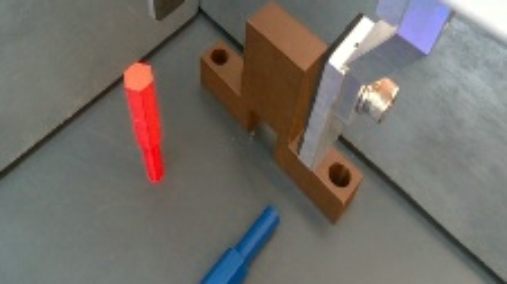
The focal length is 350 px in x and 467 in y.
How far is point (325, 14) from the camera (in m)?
0.359
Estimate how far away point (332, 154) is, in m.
0.312
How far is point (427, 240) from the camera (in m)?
0.308
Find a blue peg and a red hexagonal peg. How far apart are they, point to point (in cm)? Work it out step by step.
Blue peg: at (230, 273), depth ~ 27.3 cm
Red hexagonal peg: at (145, 120), depth ~ 27.3 cm
Difference across the image ~ 11.1 cm
Depth difference = 27.3 - 27.3 = 0.0 cm
Distance = sqrt(difference across the image**2 + depth difference**2) = sqrt(11.1**2 + 0.0**2) = 11.1 cm
